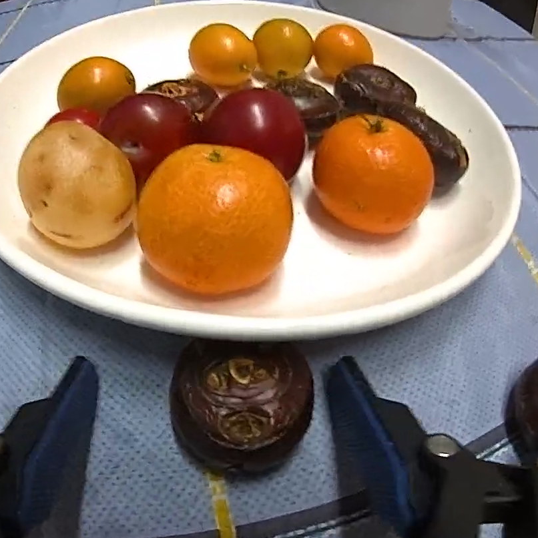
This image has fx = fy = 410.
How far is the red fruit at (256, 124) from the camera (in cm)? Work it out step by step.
Physical size ≈ 3.6 cm
Endpoints: (216, 106), (306, 146)
Size in pixels = √((306 − 216)² + (146 − 106)²) = 98 px
Depth = focal length × physical size / size in pixels = 410 × 3.6 / 98 = 15.1 cm
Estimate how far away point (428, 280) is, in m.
0.110
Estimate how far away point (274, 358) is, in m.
0.105
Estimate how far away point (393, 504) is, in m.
0.065
